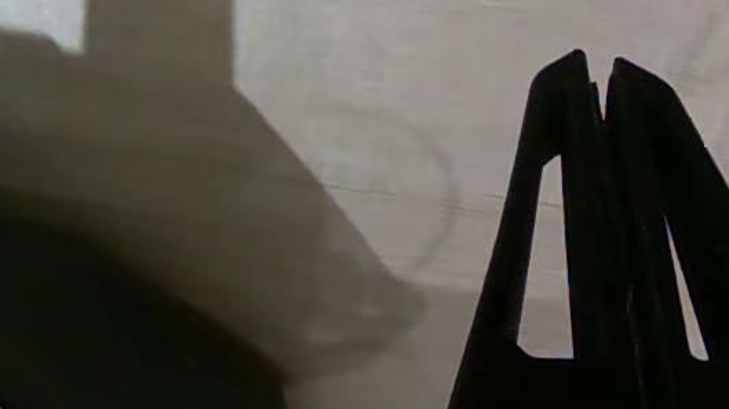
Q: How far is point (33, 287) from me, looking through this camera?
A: 501 millimetres
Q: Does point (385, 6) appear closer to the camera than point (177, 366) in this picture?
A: Yes
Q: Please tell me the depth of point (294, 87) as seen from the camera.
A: 456 millimetres
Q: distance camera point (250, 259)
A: 507 millimetres
